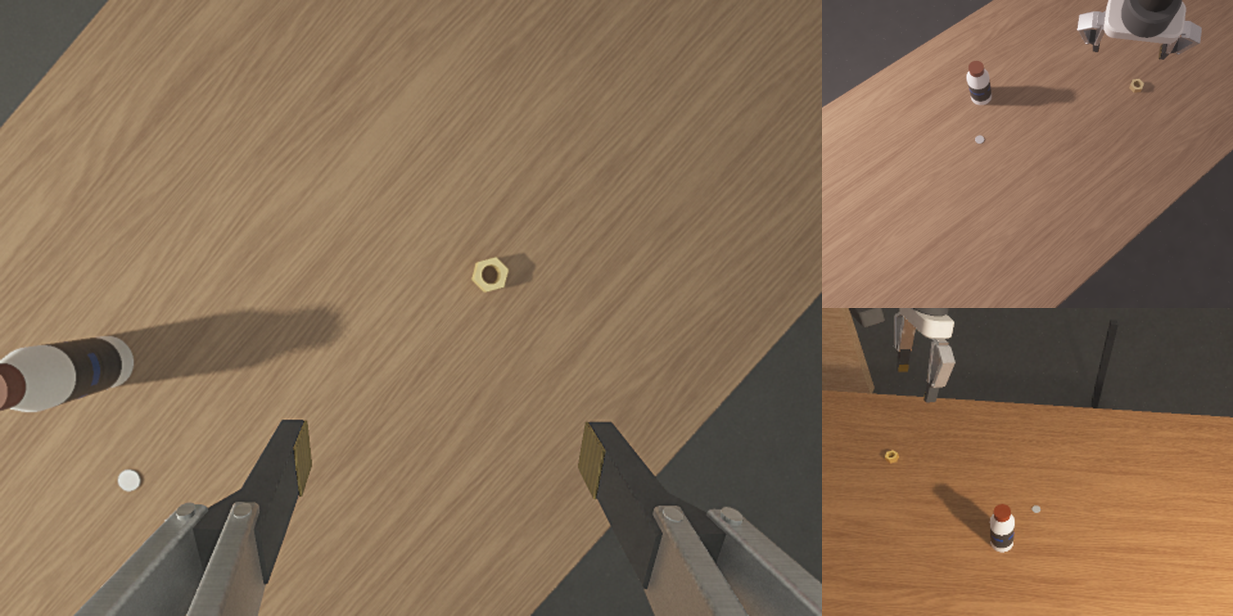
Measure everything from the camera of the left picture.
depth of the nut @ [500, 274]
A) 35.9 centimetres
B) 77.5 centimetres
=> A
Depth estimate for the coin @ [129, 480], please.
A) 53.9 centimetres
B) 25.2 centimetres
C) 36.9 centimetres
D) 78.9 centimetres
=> C
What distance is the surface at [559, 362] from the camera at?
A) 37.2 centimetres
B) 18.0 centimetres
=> A
